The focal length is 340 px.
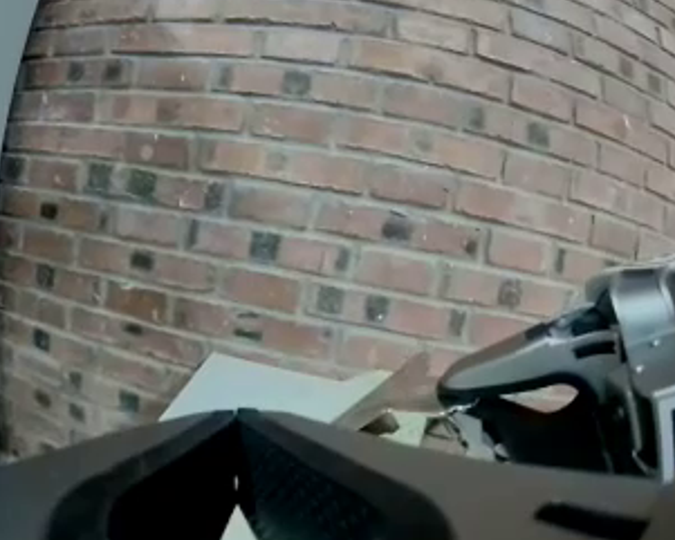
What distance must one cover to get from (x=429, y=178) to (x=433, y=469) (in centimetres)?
45.4

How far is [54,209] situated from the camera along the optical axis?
41.6 cm

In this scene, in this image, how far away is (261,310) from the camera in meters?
0.477

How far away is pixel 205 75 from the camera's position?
1.388 ft

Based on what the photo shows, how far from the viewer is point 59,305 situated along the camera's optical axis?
437 mm

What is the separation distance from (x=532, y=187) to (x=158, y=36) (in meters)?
0.615

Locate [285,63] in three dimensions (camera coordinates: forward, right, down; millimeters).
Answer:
(436, -60, -296)

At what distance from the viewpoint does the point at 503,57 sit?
471mm

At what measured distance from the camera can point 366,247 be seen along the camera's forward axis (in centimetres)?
48.3

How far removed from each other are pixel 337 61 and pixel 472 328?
43.1cm

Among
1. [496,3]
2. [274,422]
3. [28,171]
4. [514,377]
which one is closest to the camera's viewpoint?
[274,422]

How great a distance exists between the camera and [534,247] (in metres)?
0.512

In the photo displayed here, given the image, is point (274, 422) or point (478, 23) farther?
point (478, 23)

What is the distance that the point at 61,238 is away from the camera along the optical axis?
42.4 centimetres

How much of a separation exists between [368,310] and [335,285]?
6.0 cm

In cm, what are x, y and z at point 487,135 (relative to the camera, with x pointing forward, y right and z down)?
(48.4, 22.7, -19.0)

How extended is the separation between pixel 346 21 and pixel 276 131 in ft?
0.657

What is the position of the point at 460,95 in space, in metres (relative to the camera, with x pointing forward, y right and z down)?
(0.472, 0.191, -0.248)

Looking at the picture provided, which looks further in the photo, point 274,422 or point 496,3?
point 496,3

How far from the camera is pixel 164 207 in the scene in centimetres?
44.1

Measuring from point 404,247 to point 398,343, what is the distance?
139 mm

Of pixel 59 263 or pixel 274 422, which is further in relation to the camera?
pixel 59 263

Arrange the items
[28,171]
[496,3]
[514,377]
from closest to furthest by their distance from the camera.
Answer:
[514,377] < [28,171] < [496,3]
